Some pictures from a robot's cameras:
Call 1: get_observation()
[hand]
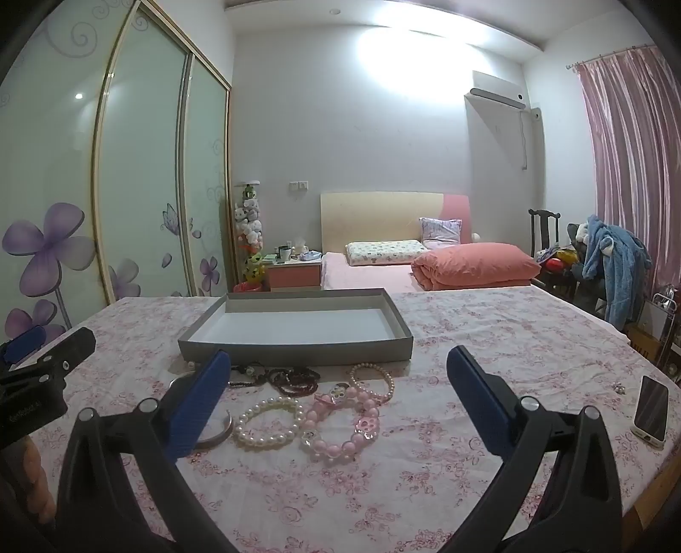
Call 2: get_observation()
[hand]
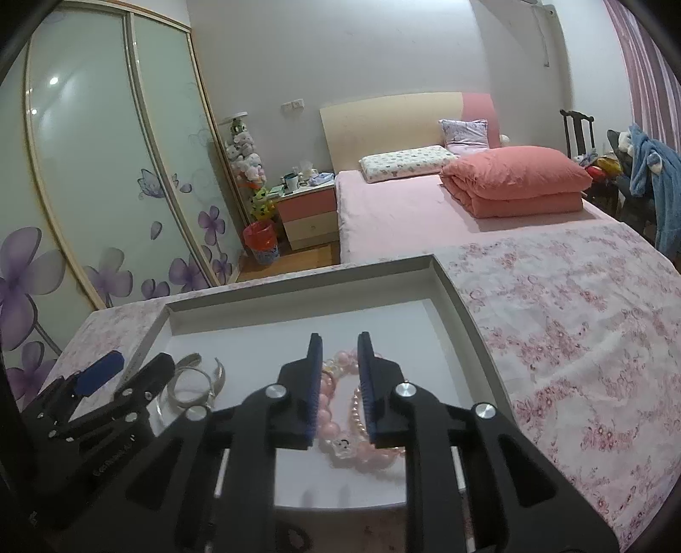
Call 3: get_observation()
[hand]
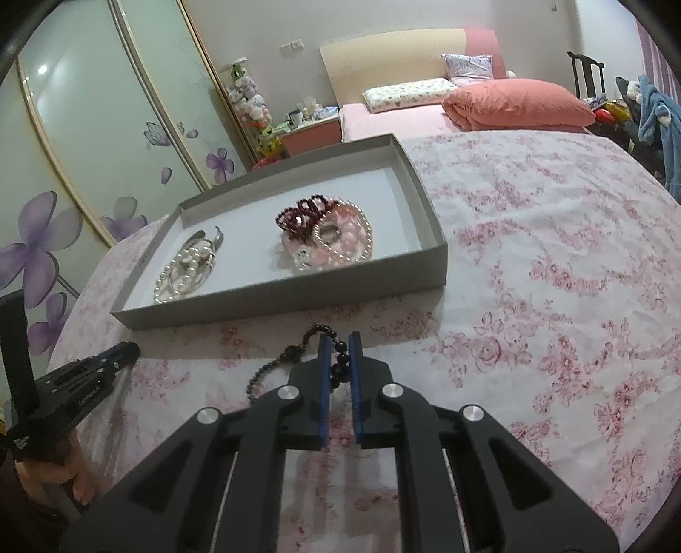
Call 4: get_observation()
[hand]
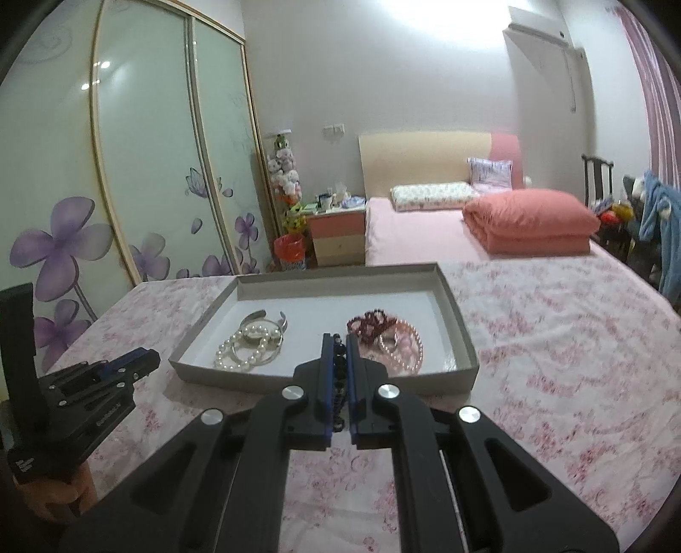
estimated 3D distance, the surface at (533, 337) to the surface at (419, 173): 206 cm.
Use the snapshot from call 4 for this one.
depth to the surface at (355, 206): 201 cm.
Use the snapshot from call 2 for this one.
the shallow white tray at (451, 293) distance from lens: 21 cm.
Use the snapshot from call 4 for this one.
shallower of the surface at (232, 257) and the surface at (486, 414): The surface at (486, 414).
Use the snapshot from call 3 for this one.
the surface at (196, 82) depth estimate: 132 cm.
